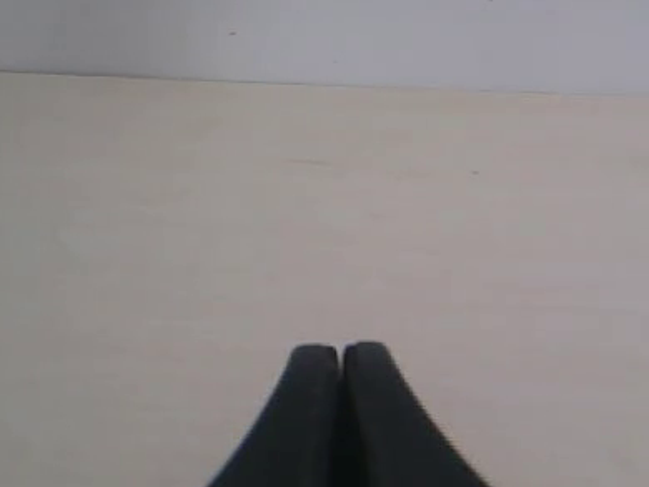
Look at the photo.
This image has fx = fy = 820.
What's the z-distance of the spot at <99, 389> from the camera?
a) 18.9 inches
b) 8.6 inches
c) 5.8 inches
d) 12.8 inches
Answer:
d)
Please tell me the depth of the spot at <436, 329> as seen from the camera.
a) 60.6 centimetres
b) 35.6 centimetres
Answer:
b)
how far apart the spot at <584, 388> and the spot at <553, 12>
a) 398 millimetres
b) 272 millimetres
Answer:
b)
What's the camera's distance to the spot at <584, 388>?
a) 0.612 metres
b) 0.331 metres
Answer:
b)
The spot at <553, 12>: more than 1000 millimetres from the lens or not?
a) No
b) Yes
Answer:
a)
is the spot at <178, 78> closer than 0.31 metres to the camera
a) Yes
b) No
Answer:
b)
